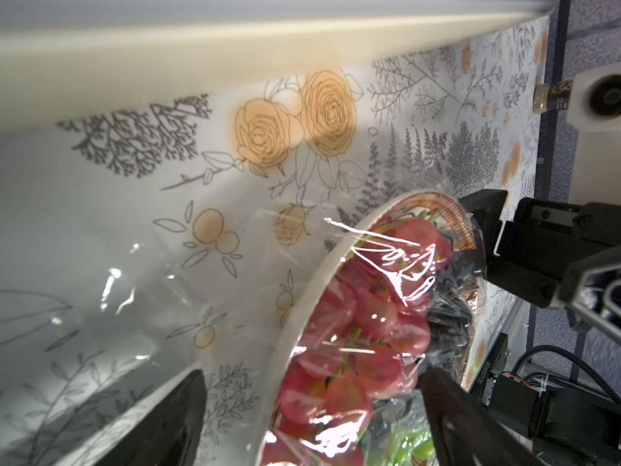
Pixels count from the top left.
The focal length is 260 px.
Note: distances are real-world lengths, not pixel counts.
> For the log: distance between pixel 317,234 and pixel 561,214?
~7 in.
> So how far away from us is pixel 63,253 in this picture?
~3 in.
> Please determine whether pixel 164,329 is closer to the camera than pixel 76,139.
Nope.
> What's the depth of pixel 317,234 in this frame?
~5 in.
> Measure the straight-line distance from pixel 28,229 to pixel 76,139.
~1 in.
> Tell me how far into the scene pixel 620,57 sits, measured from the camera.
~15 in.
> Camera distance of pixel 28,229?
~3 in.
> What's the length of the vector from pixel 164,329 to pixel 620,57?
~25 in.
